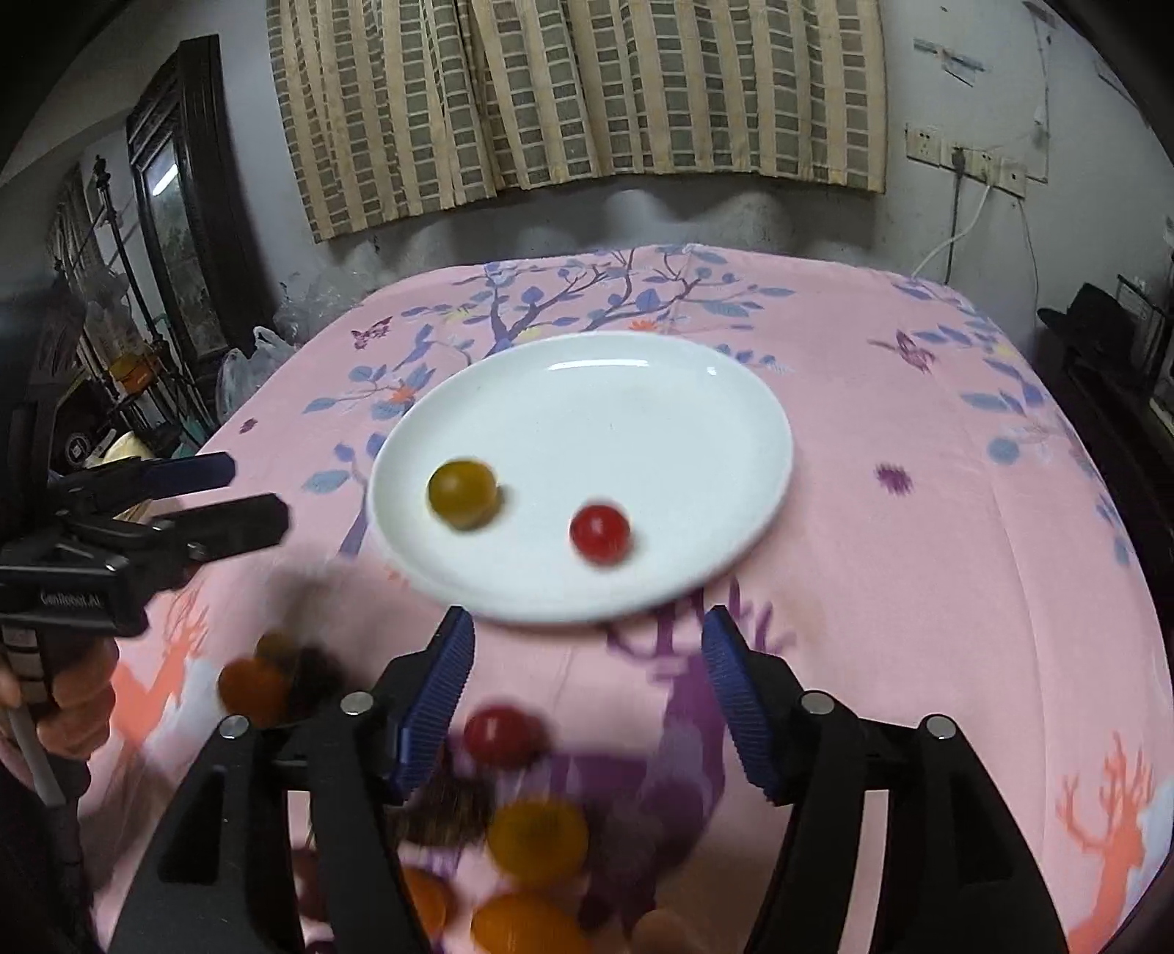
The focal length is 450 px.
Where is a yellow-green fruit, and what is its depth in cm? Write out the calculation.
Location: (463, 494)
Opposite edges: (464, 459), (464, 530)
Size in the image = 530 - 459 = 71 px
True size ~ 3.9 cm
Depth = focal length * true size / size in the image = 450 * 3.9 / 71 = 24.7 cm
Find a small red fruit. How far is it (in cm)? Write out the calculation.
Location: (600, 533)
Opposite edges: (578, 511), (625, 558)
Size in the image = sqrt((625 - 578)**2 + (558 - 511)**2) = 66 px
True size ~ 3.1 cm
Depth = focal length * true size / size in the image = 450 * 3.1 / 66 = 21.1 cm
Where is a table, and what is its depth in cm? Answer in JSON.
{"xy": [918, 514], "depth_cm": 21.3}
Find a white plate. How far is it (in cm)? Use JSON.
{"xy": [661, 412], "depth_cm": 30.6}
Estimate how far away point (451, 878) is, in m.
0.130
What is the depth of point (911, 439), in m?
0.254
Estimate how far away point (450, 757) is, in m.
0.169
